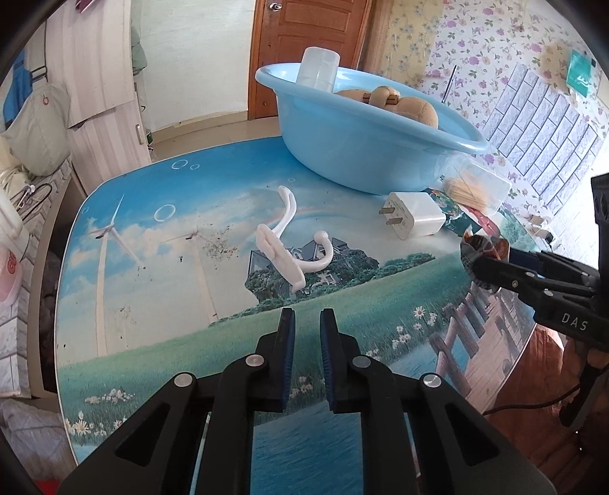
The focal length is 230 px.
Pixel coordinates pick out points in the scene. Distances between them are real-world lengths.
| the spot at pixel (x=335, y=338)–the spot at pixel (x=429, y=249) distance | 14 centimeters. |
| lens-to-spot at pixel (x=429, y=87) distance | 111 centimeters. |
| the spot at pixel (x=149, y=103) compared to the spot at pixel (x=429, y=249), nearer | The spot at pixel (x=429, y=249). |
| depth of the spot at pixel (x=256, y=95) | 134 centimeters. |
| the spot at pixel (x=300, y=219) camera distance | 19 centimeters. |
